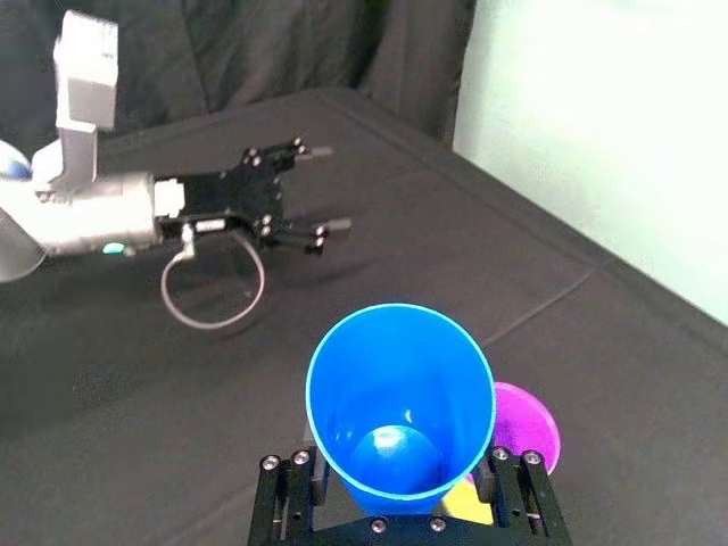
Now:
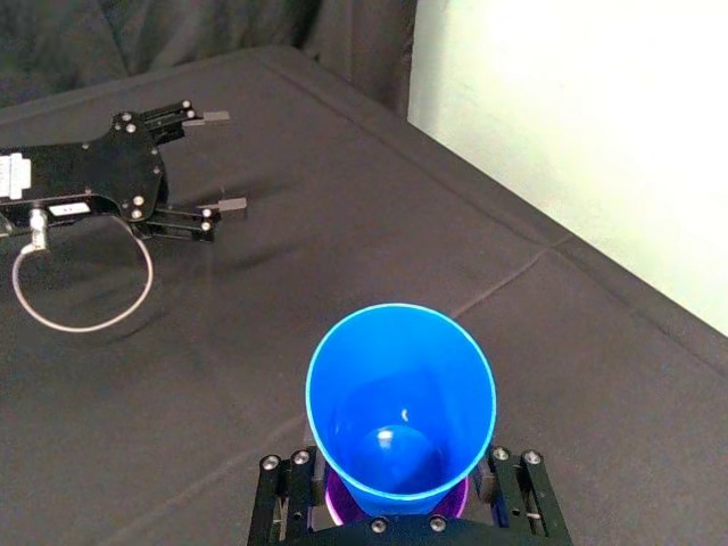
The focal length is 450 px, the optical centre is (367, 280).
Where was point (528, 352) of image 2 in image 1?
[583, 357]
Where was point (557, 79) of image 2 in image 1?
[595, 118]
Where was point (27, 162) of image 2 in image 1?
[181, 186]
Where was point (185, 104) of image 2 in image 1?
[297, 141]
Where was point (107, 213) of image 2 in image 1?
[235, 229]
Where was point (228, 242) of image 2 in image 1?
[312, 258]
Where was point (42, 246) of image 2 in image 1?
[190, 254]
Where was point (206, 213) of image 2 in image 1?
[319, 231]
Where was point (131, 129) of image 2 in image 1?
[257, 161]
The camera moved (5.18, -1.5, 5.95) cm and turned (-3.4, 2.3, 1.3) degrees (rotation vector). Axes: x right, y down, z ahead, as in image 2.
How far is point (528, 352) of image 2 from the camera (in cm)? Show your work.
Match in image 1: (583, 357)
Lens distortion: small
Corrected for the turn = (583, 357) rotated by (3.4, -2.3, -1.3) degrees = (561, 324)
Parallax in x = 561 - 528 = 33 px
Pixels from centre = 561 - 367 = 194 px
Depth = (focal length · move right - pixels from centre · move ahead) / parallax = (450 · 5.18 - 194 · 5.95) / 33 = (2331 - 1154.3) / 33 = 1176.7 / 33 = 35.7 cm
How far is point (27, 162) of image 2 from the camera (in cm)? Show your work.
Match in image 1: (181, 186)
Lens distortion: small
Corrected for the turn = (181, 186) rotated by (3.4, -2.3, -1.3) degrees = (154, 160)
Parallax in x = 154 - 27 = 127 px
Pixels from centre = 154 - 367 = -213 px
Depth = (focal length · move right - pixels from centre · move ahead) / parallax = (450 · 5.18 - (-213) · 5.95) / 127 = (2331 - (-1267.35)) / 127 = 3598.35 / 127 = 28.3 cm
